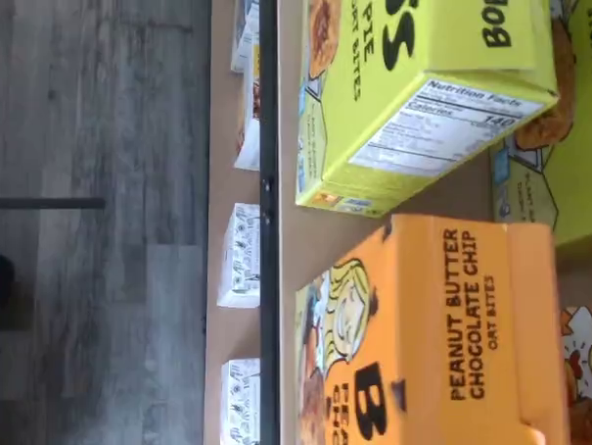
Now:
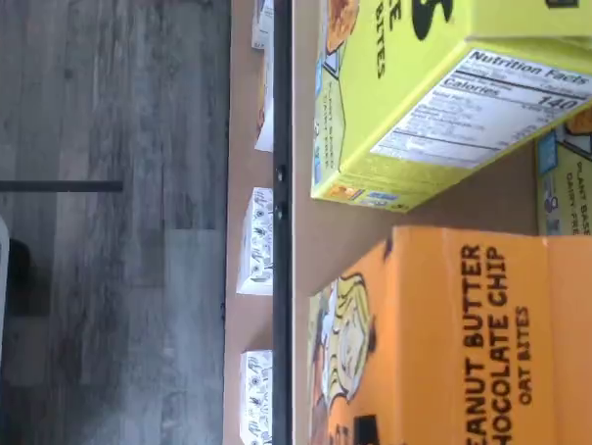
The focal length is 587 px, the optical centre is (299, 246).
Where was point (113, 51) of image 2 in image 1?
[96, 73]
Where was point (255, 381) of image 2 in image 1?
[237, 389]
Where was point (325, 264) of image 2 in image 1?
[309, 262]
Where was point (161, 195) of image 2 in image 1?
[143, 212]
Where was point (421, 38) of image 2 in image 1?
[389, 69]
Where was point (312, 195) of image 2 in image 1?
[297, 202]
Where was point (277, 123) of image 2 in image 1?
[263, 140]
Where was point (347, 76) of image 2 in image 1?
[328, 99]
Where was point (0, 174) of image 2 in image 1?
out of view
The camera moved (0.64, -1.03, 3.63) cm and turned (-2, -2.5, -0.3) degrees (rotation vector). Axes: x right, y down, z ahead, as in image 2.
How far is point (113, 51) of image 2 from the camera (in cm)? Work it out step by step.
Match in image 1: (96, 73)
Lens distortion: small
Corrected for the turn = (96, 73) rotated by (2, 2.5, 0.3) degrees = (123, 52)
Disparity in x = 123 − 113 = 10 px
Pixels from centre = 123 − 299 = -176 px
Depth = (focal length × move right − pixels from centre × move ahead) / disparity = (587 × 0.64 − (-176) × 3.63) / 10 = (375.68 − (-638.88)) / 10 = 1014.56 / 10 = 101.5 cm
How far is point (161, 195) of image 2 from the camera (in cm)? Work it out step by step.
Match in image 1: (143, 212)
Lens distortion: small
Corrected for the turn = (143, 212) rotated by (2, 2.5, 0.3) degrees = (170, 191)
Disparity in x = 170 − 161 = 9 px, too small to triangulate
Estimated depth ≈ 99.8 cm
